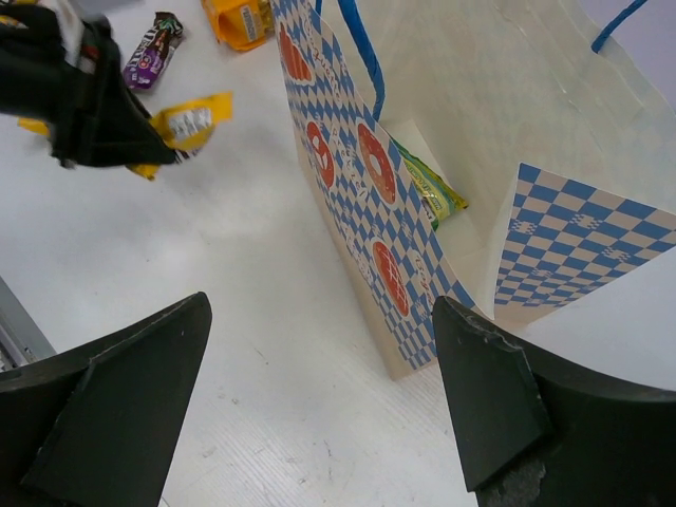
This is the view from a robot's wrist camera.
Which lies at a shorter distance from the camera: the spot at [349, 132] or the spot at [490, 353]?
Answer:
the spot at [490, 353]
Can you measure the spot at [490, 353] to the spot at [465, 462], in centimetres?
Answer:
approximately 4.0 cm
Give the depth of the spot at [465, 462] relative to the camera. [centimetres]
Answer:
approximately 11.5 cm
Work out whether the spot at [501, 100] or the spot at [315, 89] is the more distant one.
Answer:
the spot at [501, 100]
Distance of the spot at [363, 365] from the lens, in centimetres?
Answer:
approximately 42.1 cm
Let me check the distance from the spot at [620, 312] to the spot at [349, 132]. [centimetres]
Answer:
approximately 36.1 cm
